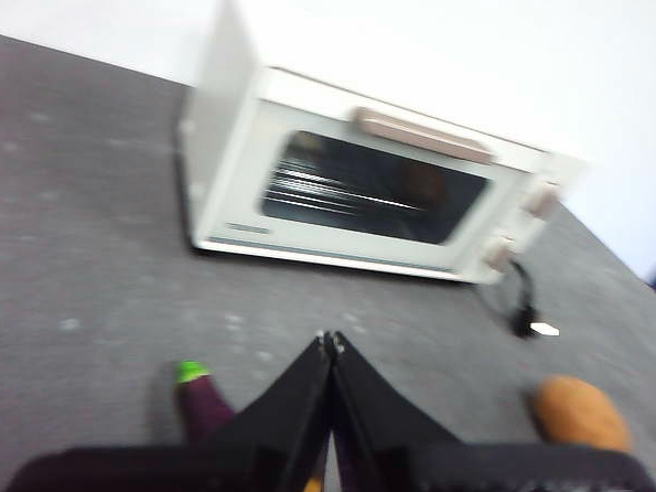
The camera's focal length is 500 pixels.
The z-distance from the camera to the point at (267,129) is 38.4 centimetres.
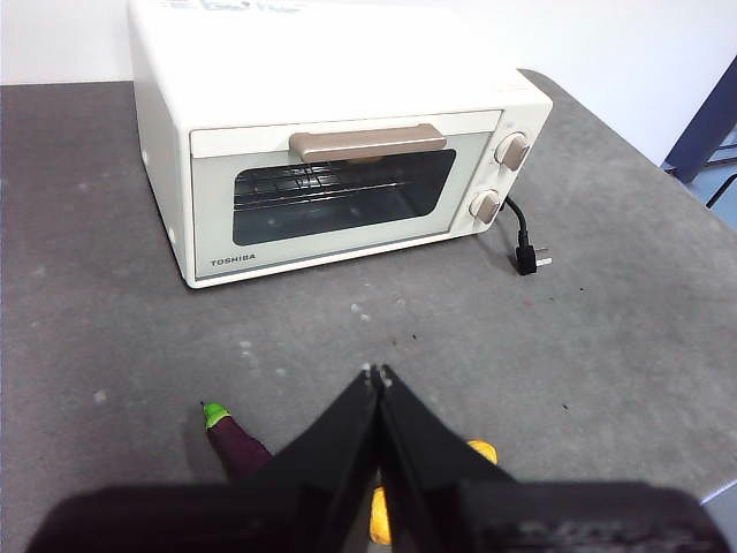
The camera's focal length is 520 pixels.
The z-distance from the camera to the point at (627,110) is 138.9 centimetres.
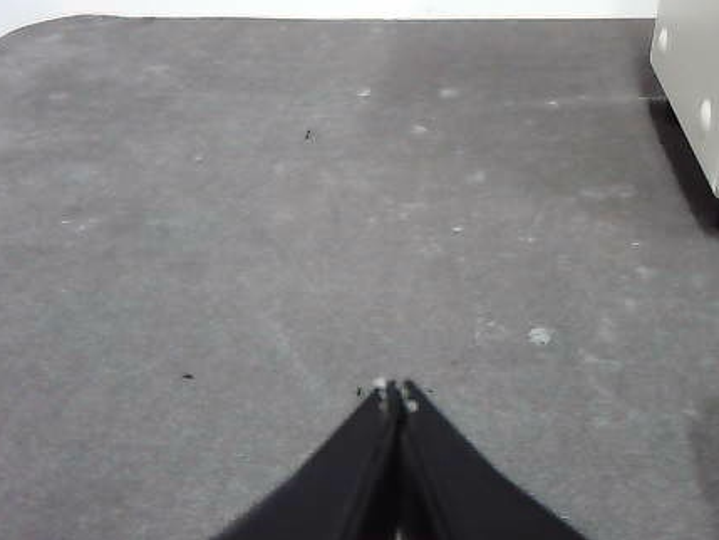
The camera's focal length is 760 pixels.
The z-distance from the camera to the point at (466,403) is 30.0 centimetres.
